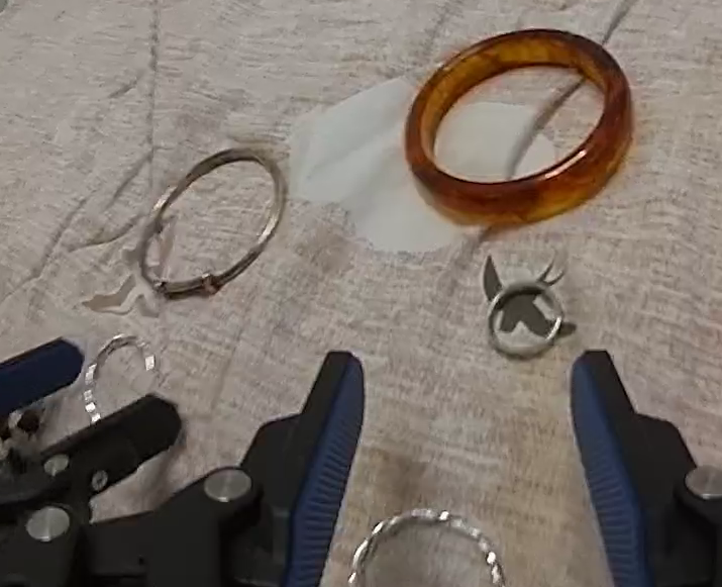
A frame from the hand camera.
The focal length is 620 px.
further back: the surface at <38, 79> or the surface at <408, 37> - The surface at <38, 79>.
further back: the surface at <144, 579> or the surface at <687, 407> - The surface at <687, 407>.
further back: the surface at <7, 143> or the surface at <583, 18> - The surface at <7, 143>.
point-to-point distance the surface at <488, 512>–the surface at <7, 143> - 36.2cm.
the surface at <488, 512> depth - 14.1cm.
